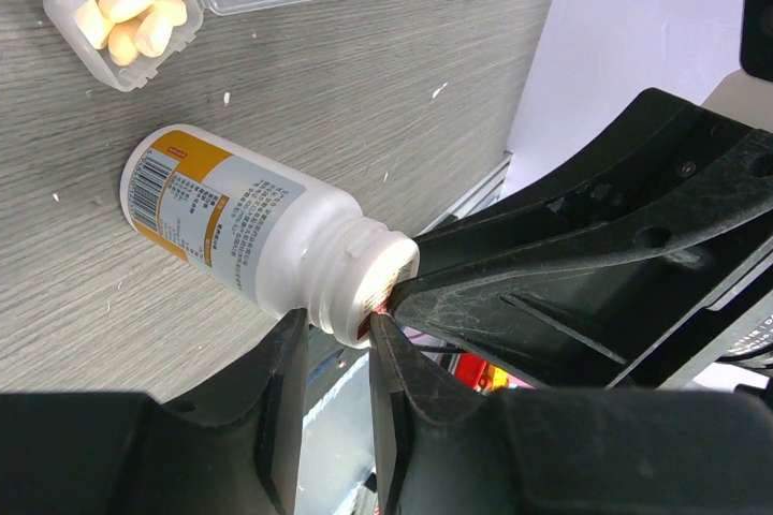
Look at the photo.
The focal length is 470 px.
Q: So if I just push forward from here, do I pass within 3 centimeters of the black barcode at (x=145, y=193)?
a. Yes
b. No
A: b
Q: What's the lateral misalignment of the white round plastic bottle at (x=244, y=225) relative to the jaws?
a. left 2.8 centimeters
b. right 2.8 centimeters
A: a
Q: would 4 centimeters of forward travel leave the gripper short of the white round plastic bottle at (x=244, y=225)
a. Yes
b. No
A: b
Q: After going 1.8 centimeters forward, am I still short of the black barcode at (x=145, y=193)?
a. No
b. Yes
A: b
